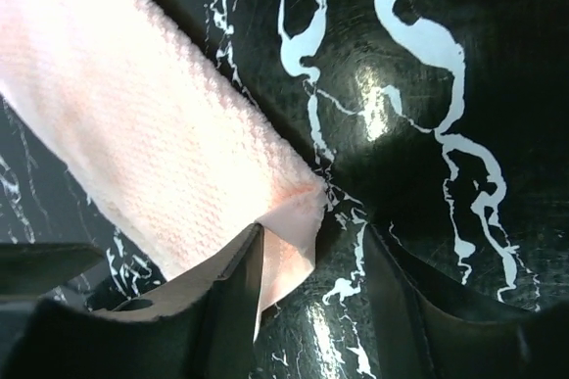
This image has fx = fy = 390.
Q: Quick one: fingertip distance to the towel @ (174, 156)? Report lengths in millimeters.
A: 79 mm
